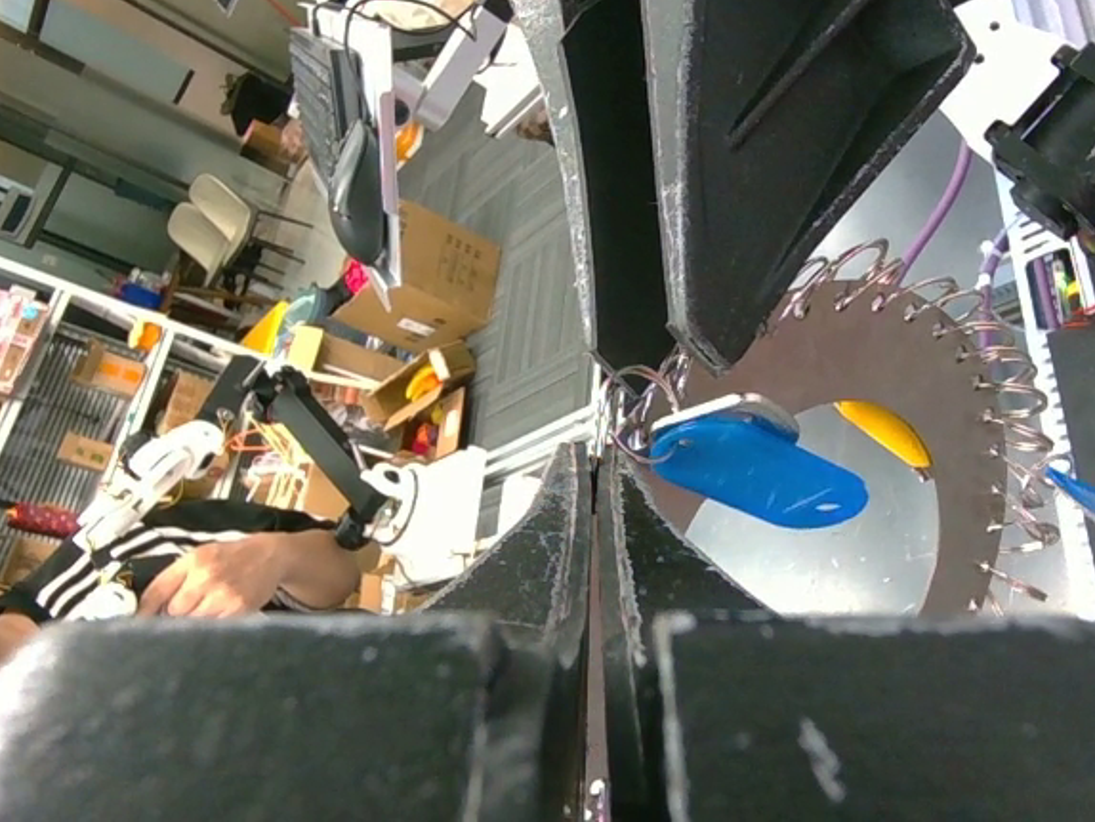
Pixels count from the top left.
the blue tag at column 725, row 458 z-depth:
6 inches
